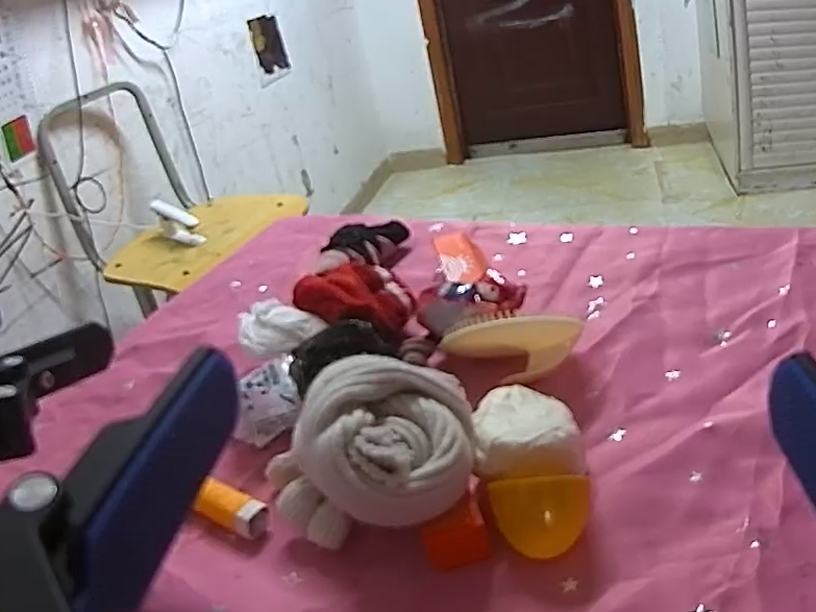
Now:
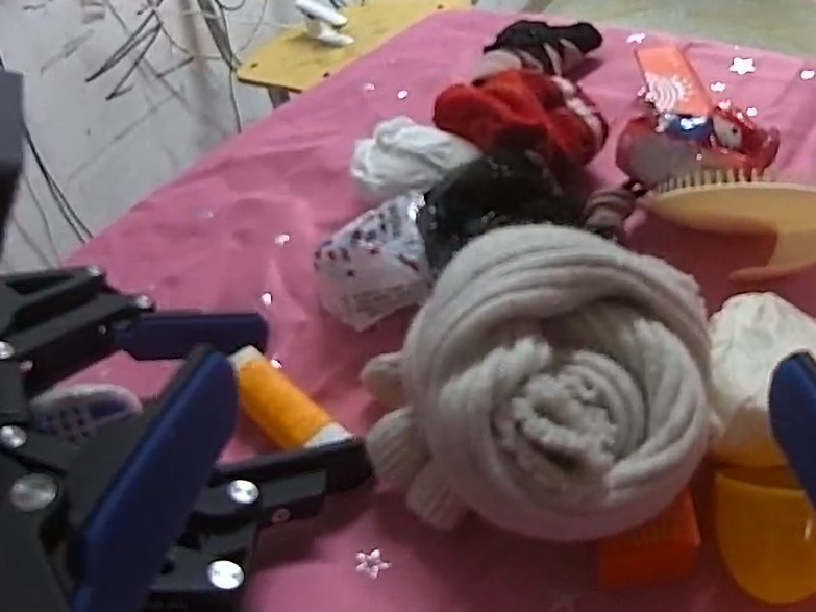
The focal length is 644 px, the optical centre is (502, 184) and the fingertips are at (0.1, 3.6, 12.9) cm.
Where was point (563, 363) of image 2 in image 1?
[380, 423]
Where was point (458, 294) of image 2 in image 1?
[318, 394]
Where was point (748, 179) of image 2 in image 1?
[497, 319]
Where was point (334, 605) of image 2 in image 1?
[273, 600]
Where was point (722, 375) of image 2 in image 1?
[481, 429]
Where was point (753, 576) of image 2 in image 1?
[524, 542]
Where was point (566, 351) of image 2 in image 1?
[381, 418]
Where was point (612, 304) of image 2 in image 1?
[405, 393]
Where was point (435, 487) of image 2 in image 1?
[323, 520]
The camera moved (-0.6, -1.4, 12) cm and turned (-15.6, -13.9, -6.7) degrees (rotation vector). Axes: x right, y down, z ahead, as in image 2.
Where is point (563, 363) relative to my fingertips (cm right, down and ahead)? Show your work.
In image 1: (380, 423)
Lens distortion: too large to triangulate
Depth by eye ≈ 12.3 cm
Right of the camera = (x − centre x) × depth ÷ focal length = (563 − 502) × 12.3 ÷ 644 = 1.2 cm
Down from the camera = (y − centre y) × depth ÷ focal length = (363 − 184) × 12.3 ÷ 644 = 3.4 cm
From the fingertips = (right, down, depth) − fingertips = (1.2, 3.4, 12.3) − (0.1, 3.6, 12.9) = (1.1, -0.2, -0.6) cm
Would the fingertips close on that exact spot? yes
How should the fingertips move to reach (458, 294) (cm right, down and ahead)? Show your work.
In image 1: (318, 394)
Lens distortion: too large to triangulate
Depth by eye ≈ 12.9 cm
Right of the camera = (x − centre x) × depth ÷ focal length = (458 − 502) × 12.9 ÷ 644 = -0.9 cm
Down from the camera = (y − centre y) × depth ÷ focal length = (294 − 184) × 12.9 ÷ 644 = 2.2 cm
From the fingertips = (right, down, depth) − fingertips = (-0.9, 2.2, 12.9) − (0.1, 3.6, 12.9) = (-1.0, -1.4, 0.0) cm
Would the fingertips close on that exact spot? maybe
